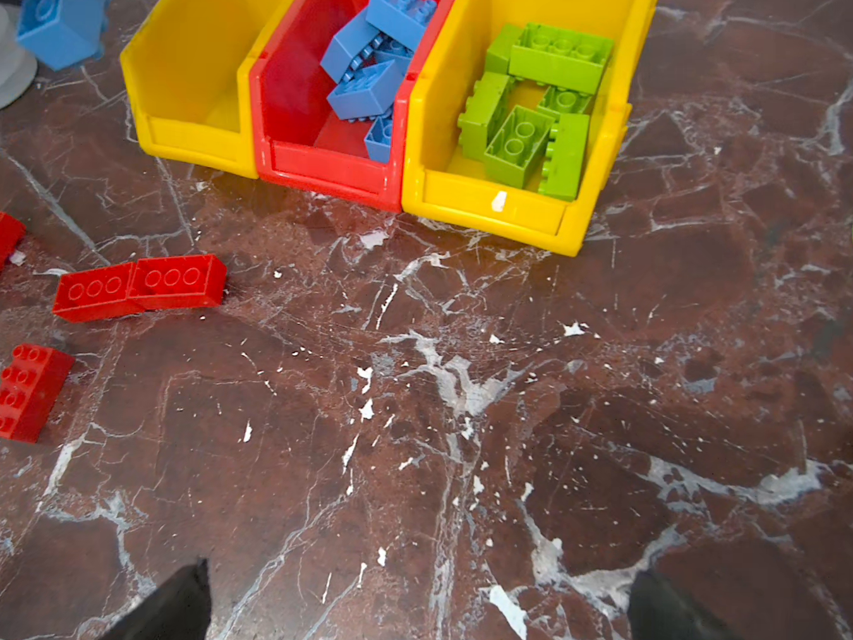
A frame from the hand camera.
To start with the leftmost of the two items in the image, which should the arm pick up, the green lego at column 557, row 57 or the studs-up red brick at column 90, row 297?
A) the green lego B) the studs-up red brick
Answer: B
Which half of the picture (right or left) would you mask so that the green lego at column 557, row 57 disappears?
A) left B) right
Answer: B
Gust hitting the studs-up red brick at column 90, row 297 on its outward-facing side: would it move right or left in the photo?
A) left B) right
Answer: B
